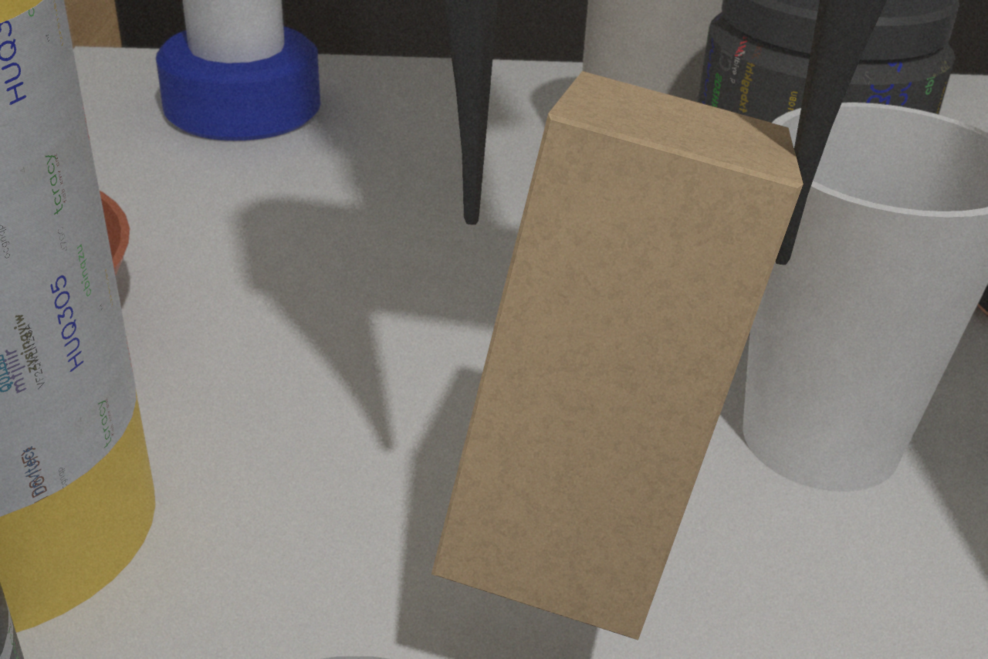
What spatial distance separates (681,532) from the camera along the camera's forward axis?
32.5 cm

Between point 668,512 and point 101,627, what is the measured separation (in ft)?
0.52

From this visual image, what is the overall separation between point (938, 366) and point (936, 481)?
5.1 cm

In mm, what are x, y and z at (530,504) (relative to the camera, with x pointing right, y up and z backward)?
(8, -36, -226)

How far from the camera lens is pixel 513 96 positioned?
0.59 metres

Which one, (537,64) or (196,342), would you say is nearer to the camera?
(196,342)

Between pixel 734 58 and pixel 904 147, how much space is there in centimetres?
6.6

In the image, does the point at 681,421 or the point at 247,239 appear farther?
the point at 247,239

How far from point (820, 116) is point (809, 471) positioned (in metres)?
0.16

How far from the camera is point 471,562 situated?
23.4cm

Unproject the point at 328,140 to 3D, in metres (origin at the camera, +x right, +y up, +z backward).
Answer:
(-0.082, 0.093, -0.539)

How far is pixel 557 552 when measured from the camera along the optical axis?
229mm

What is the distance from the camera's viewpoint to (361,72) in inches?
24.22

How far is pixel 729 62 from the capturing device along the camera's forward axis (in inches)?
14.58

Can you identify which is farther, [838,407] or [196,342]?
[196,342]

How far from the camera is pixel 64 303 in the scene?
254 mm

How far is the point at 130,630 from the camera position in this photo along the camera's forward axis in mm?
287

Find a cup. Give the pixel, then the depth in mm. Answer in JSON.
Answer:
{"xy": [868, 295], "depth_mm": 293}
